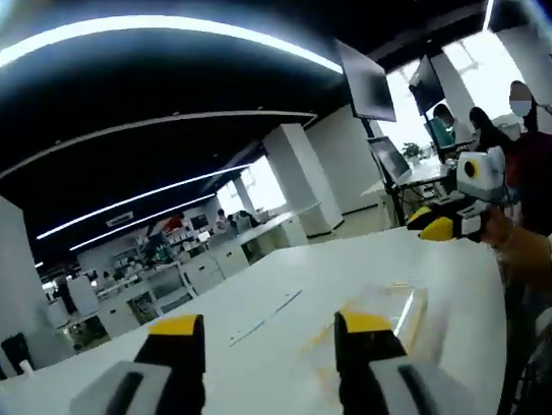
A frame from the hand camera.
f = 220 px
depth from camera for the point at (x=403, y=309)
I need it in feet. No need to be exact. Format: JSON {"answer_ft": 1}
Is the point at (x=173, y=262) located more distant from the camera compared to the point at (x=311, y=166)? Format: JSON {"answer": false}
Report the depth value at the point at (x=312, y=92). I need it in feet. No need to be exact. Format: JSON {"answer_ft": 13}
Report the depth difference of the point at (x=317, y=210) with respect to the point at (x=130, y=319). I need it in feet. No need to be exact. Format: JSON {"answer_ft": 9}
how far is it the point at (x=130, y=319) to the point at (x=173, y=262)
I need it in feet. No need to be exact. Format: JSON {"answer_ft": 3}
